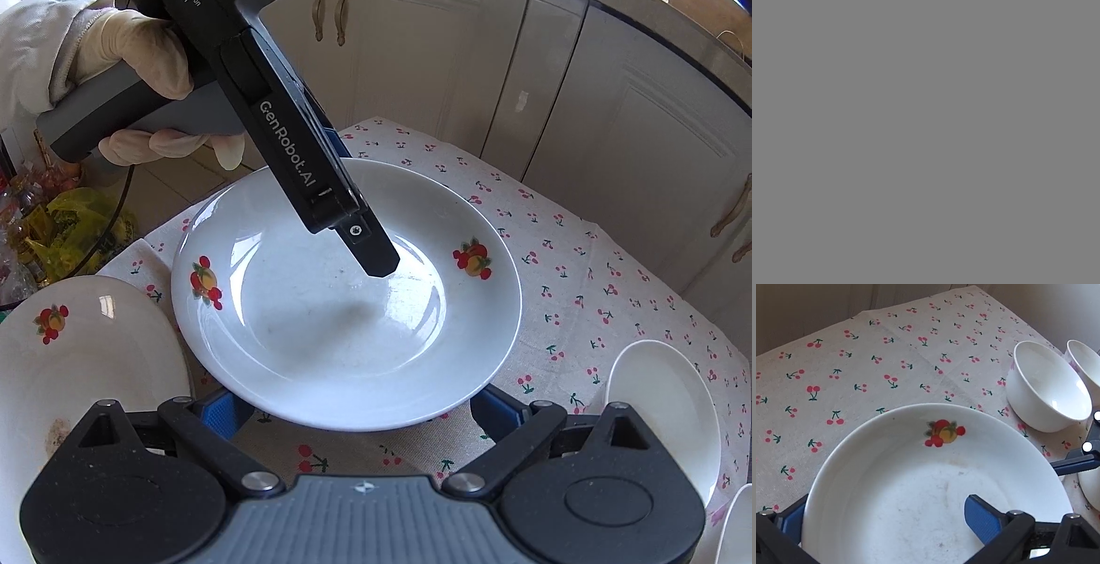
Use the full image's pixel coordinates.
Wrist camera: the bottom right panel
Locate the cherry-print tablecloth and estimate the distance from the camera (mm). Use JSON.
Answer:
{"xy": [789, 411], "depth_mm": 197}

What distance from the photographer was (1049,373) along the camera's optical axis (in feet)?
0.982

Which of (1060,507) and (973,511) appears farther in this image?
(1060,507)

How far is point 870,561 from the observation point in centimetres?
13.1

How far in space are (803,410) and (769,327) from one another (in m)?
0.371

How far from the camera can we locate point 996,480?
181 mm

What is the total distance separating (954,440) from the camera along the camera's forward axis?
177mm

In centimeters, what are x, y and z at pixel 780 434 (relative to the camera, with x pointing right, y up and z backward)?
(-11.5, -0.7, -18.2)

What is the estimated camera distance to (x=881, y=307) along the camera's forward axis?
2.231 feet

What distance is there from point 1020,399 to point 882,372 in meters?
0.141

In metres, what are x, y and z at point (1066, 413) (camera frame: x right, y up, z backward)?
(0.165, 0.014, -0.280)

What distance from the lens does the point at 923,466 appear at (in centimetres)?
16.7

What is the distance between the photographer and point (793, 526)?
0.100 meters

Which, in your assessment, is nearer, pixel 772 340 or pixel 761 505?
pixel 761 505

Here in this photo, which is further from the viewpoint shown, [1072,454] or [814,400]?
[814,400]

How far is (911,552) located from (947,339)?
0.258 metres

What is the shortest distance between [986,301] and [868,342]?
0.271 m

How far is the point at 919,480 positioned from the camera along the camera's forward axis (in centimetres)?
16.4
